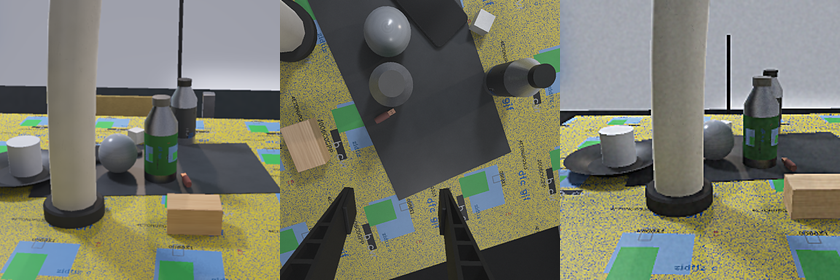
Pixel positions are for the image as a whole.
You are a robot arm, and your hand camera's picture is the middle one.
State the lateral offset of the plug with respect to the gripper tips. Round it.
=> Left 4cm.
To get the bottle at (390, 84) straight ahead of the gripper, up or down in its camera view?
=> Up.
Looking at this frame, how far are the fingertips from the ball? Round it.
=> 27cm.
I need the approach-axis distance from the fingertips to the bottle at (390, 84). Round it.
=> 17cm.
